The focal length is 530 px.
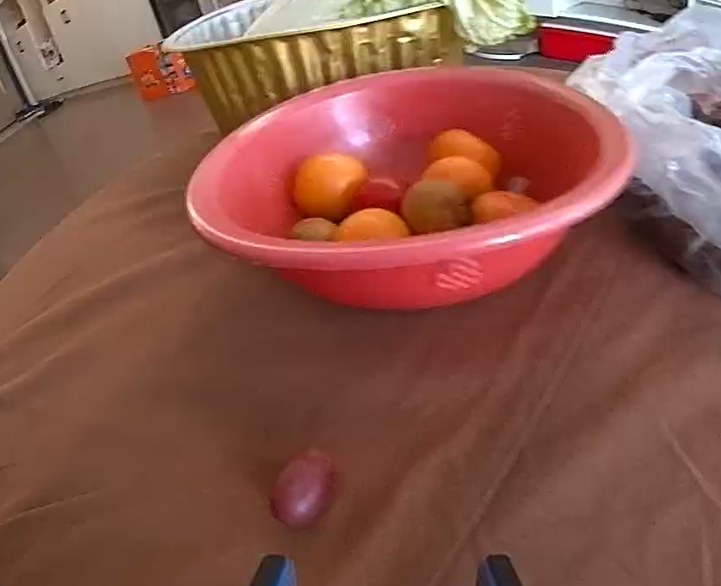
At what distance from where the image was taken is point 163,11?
9.359ft

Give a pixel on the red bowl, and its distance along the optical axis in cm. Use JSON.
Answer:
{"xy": [424, 286], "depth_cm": 19.0}

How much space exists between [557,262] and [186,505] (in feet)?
0.609

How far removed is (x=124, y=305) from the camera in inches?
10.88

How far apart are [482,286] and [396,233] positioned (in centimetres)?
4.1

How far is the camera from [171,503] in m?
0.171

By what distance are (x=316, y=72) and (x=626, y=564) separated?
1.030 ft

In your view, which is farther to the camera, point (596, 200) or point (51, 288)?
point (51, 288)

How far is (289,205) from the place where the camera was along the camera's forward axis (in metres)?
0.279

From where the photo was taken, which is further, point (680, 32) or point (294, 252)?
point (680, 32)

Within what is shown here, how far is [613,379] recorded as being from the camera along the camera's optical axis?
0.175m

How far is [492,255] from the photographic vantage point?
0.181m

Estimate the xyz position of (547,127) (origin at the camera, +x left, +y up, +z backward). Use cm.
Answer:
(-9.3, 9.0, -25.2)

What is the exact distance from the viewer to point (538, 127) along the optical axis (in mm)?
258

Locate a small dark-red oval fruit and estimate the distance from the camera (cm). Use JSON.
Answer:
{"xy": [305, 489], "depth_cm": 15.0}

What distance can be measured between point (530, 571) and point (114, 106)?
11.943 ft

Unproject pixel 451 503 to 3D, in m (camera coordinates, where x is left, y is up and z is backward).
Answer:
(-0.028, -0.064, -0.151)

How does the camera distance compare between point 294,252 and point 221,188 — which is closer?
point 294,252

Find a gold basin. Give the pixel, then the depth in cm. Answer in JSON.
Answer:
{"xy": [329, 58], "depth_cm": 31.6}

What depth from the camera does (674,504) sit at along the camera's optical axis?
0.437 feet
